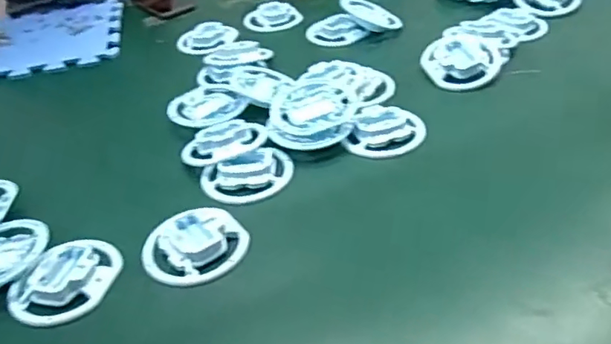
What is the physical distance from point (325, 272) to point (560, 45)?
56.2cm

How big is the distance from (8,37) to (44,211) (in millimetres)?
616

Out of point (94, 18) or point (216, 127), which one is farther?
point (94, 18)

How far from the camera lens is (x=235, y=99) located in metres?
0.777

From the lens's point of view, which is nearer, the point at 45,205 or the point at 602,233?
the point at 602,233

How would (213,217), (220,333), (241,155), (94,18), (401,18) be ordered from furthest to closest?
1. (94,18)
2. (401,18)
3. (241,155)
4. (213,217)
5. (220,333)

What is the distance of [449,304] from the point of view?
52.5cm

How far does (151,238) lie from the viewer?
0.575 metres

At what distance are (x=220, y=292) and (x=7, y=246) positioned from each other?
0.816ft

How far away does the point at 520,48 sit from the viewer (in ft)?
2.752

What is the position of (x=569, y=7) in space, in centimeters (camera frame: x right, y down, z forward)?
(44.7, -27.9, 93.9)

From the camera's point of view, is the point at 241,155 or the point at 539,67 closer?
the point at 241,155

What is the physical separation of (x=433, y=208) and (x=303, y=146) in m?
0.181

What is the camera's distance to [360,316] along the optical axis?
527 mm

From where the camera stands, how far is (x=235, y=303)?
1.732 feet

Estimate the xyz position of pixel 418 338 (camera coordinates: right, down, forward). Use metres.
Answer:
(0.106, 0.156, 0.520)

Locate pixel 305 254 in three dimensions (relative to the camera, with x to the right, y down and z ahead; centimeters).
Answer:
(0.0, 8.1, 55.1)

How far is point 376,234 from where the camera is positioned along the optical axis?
0.556m

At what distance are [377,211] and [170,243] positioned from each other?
0.212 m

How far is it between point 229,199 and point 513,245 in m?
0.298

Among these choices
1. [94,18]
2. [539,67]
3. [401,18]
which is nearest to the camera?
[539,67]

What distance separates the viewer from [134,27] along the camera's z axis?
1071 mm

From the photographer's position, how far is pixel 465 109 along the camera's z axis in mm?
700
